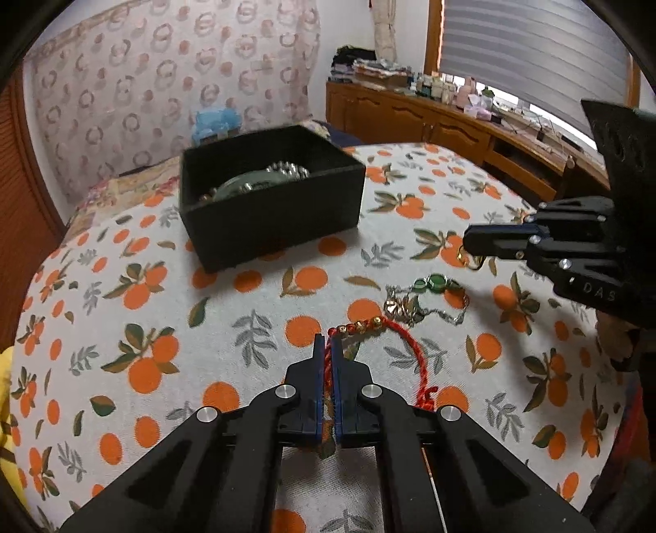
Distance between pixel column 302, row 201 and pixel column 424, row 72 please
a) 80.0 inches
b) 38.0 inches
c) 18.1 inches
a
Which sits closer to the camera, pixel column 466, row 325 or pixel column 465, row 385, in this frame?
a) pixel column 465, row 385
b) pixel column 466, row 325
a
Pixel column 259, row 376: less than 3 inches from camera?
a) No
b) Yes
a
From the camera's point of view, how much farther is pixel column 424, row 72 than pixel column 302, row 201?
a) 45.4 inches
b) 23.8 inches
c) 6.5 inches
d) 12.5 inches
a
What distance separates pixel column 525, row 292 from pixel column 259, row 376?
a) 8.5 inches
b) 4.9 inches
c) 14.7 inches
d) 2.8 inches
a
How far from the camera would you say pixel column 291, row 165 is?
a) 6.4 inches
b) 2.6 inches
c) 9.9 inches
d) 4.1 inches
c
Find the distance between pixel column 466, row 325 and pixel column 465, row 385.
a) 1.0 inches
b) 1.7 inches
b
